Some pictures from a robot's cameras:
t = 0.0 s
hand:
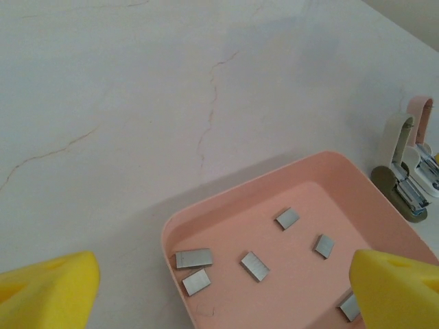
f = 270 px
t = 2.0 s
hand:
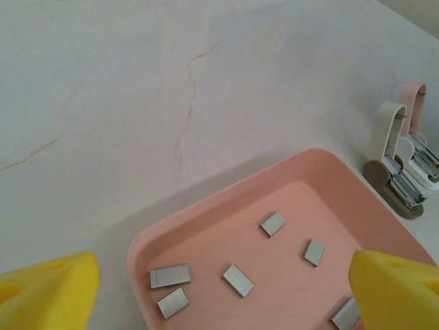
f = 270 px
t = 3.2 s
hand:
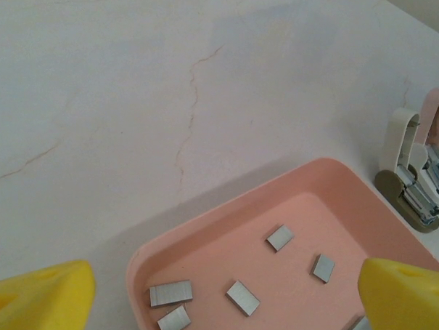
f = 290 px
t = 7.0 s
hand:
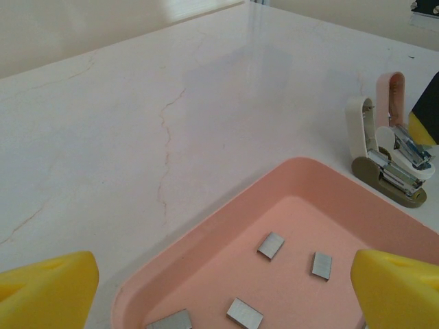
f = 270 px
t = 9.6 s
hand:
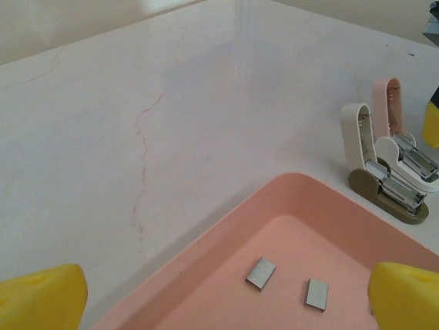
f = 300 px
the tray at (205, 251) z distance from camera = 19 cm
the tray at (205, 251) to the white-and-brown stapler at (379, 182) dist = 16 cm
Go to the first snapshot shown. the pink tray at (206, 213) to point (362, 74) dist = 36 cm
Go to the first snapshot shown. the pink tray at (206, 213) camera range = 20 cm
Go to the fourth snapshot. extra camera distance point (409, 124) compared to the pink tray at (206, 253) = 5 cm
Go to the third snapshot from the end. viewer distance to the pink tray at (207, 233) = 20 cm
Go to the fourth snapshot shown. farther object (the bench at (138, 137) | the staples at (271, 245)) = the bench
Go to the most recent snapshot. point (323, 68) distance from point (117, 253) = 37 cm
